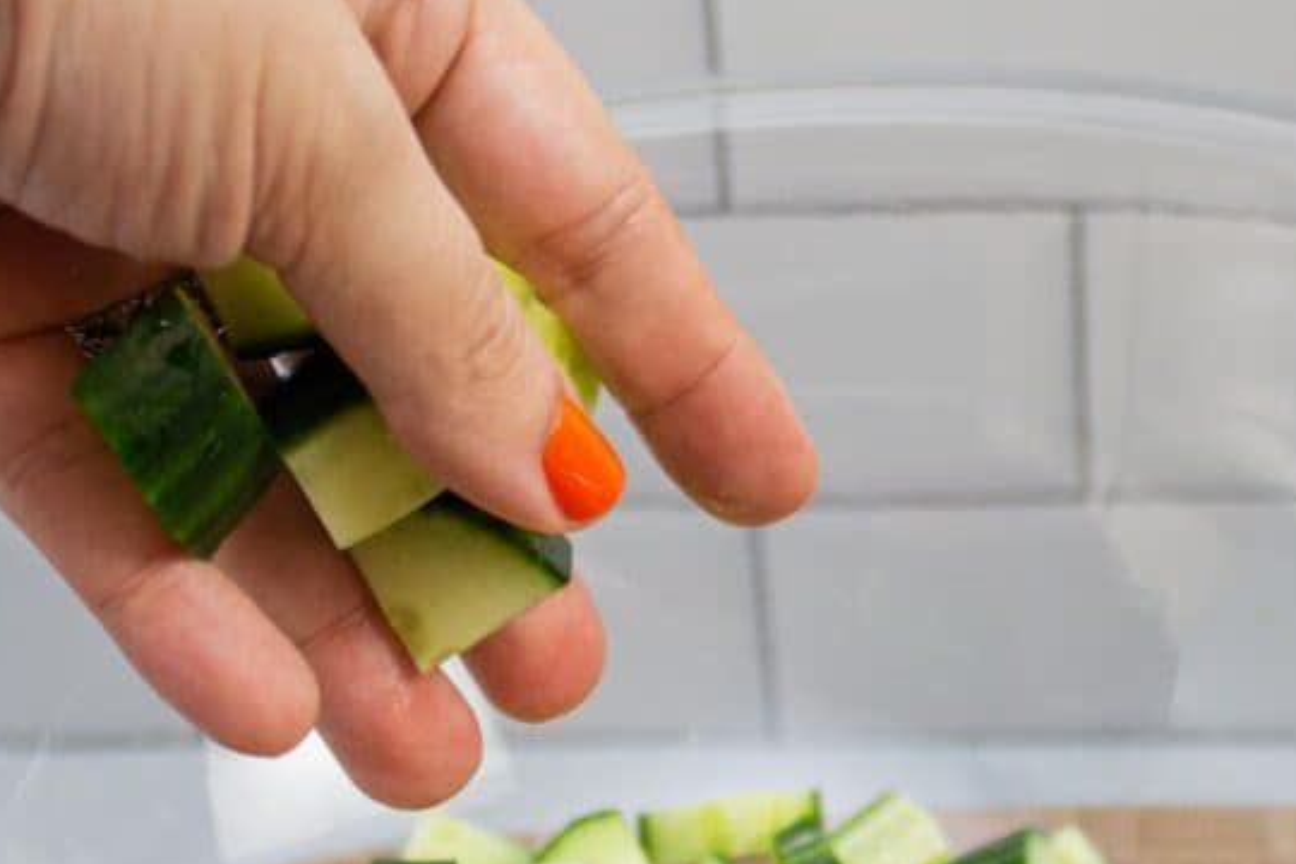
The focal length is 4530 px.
Guess how far the diced cucumber located at (x=178, y=421) is from the lens. Answer in cm.

42.1 centimeters

